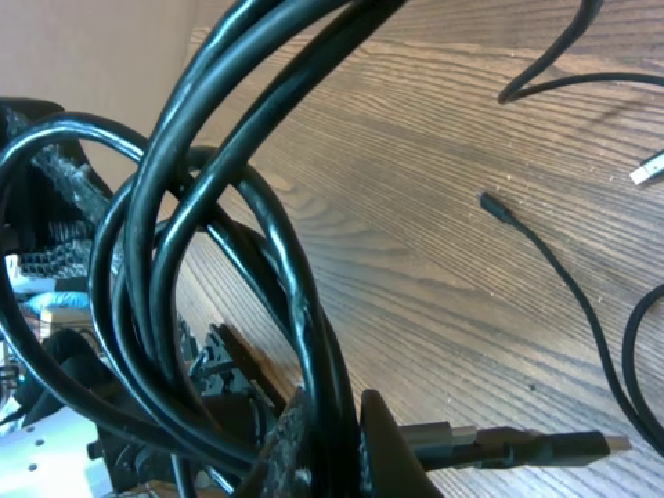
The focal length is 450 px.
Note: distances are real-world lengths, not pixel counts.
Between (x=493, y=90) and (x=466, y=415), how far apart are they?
23.0 centimetres

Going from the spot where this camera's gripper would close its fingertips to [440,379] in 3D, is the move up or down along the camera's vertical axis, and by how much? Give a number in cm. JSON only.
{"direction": "down", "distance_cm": 6.1}

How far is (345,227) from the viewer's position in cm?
42.3

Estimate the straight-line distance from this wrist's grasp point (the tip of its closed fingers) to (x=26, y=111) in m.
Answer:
0.15

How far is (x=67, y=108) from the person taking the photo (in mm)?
762

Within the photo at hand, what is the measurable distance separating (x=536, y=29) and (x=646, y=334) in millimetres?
207

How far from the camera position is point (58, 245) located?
0.558 ft

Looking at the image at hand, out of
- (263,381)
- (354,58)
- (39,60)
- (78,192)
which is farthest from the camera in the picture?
(39,60)

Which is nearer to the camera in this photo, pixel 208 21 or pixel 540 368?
pixel 540 368

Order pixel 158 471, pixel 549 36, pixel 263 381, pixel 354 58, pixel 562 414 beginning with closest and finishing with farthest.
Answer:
pixel 562 414 < pixel 549 36 < pixel 158 471 < pixel 354 58 < pixel 263 381

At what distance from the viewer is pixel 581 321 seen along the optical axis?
0.25m

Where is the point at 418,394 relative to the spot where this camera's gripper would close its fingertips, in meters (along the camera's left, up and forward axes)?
(-0.062, -0.077, 0.244)

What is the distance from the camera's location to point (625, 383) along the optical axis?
0.23 meters

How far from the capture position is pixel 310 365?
0.08 m

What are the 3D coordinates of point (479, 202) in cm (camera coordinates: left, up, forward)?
(-10.5, 3.3, 31.6)

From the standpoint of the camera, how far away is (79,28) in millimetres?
731

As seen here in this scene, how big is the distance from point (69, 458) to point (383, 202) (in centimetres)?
31.0

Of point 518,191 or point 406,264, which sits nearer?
point 518,191

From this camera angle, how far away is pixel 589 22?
268 millimetres

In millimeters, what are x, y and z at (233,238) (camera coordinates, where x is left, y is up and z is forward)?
(19, 2, 87)

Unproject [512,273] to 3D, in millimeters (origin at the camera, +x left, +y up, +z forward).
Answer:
(-119, -16, 290)

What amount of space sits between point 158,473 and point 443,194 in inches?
12.28

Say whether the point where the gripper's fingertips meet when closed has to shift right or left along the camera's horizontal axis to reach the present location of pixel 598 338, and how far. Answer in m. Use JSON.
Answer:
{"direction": "right", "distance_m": 0.147}

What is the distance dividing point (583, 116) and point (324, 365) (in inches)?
10.30

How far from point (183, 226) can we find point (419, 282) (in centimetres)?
28.1

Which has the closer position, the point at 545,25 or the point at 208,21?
the point at 545,25

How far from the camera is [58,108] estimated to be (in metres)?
0.17
